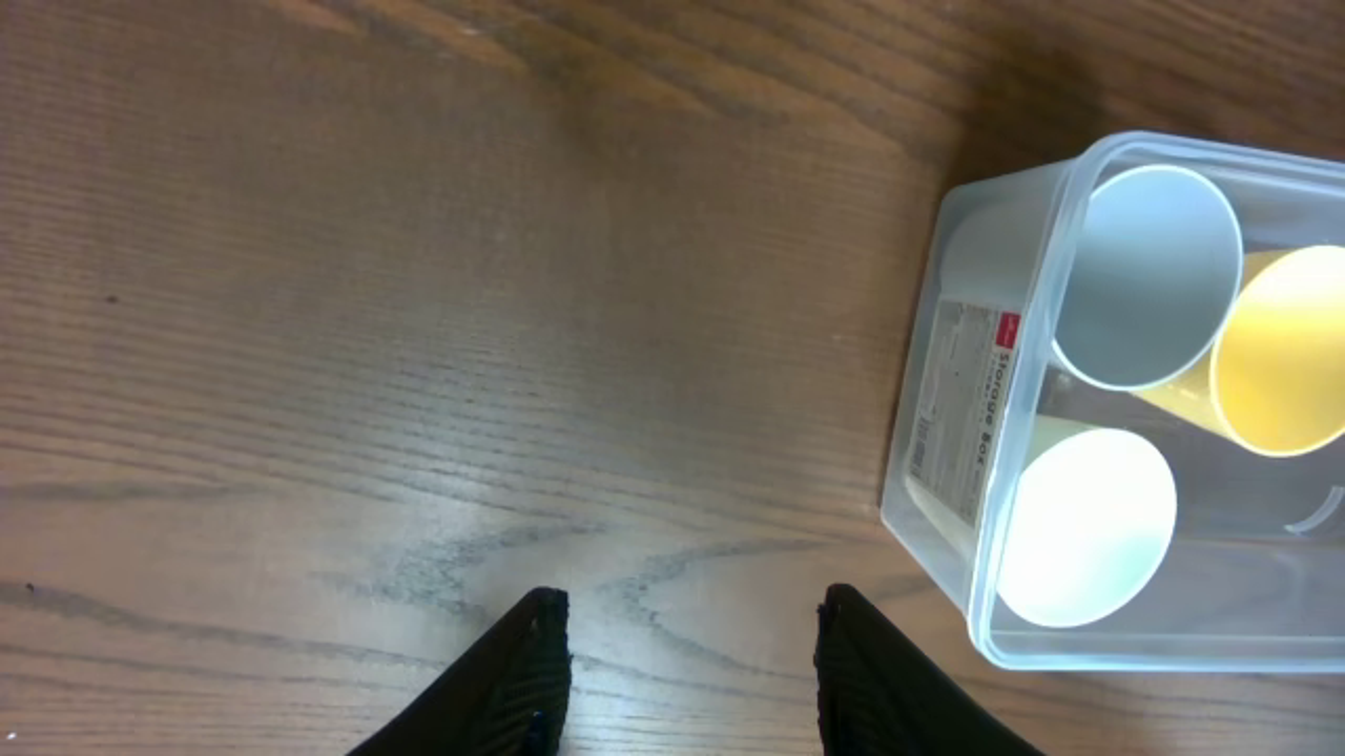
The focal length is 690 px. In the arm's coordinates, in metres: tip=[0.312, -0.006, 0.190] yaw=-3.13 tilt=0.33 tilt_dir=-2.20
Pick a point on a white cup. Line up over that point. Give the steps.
White cup: pixel (1095, 500)
Spot straight below the gripper: (581, 369)
Error right in the image ≈ 0.179 m
Error up in the image ≈ -0.038 m
Image right, in the arm's axes = (cos(yaw), sin(yaw)) = (cos(-3.13), sin(-3.13)) = (-1.000, -0.012)
Image up, in the arm's axes = (-sin(yaw), cos(yaw)) = (0.012, -1.000)
Move = error right * image right + error up * image up = 0.179 * (-1.000, -0.012) + (-0.038) * (0.012, -1.000) = (-0.179, 0.036) m
Target = tip + move = (0.312, -0.006) + (-0.179, 0.036) = (0.133, 0.030) m
Length of the move = sqrt((-0.179)^2 + 0.036^2) = 0.183 m
Lined up before the move (within 0.02 m)? 0.183 >= 0.02, so no
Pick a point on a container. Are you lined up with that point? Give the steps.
Container: pixel (1234, 610)
Spot straight below the gripper: (581, 369)
Error right in the image ≈ 0.368 m
Error up in the image ≈ -0.151 m
Image right, in the arm's axes = (cos(yaw), sin(yaw)) = (cos(-3.13), sin(-3.13)) = (-1.000, -0.012)
Image up, in the arm's axes = (-sin(yaw), cos(yaw)) = (0.012, -1.000)
Move = error right * image right + error up * image up = 0.368 * (-1.000, -0.012) + (-0.151) * (0.012, -1.000) = (-0.370, 0.147) m
Target = tip + move = (0.312, -0.006) + (-0.370, 0.147) = (-0.058, 0.141) m
Length of the move = sqrt((-0.370)^2 + 0.147^2) = 0.398 m
Lined up (within 0.02 m)? 0.398 >= 0.02, so no
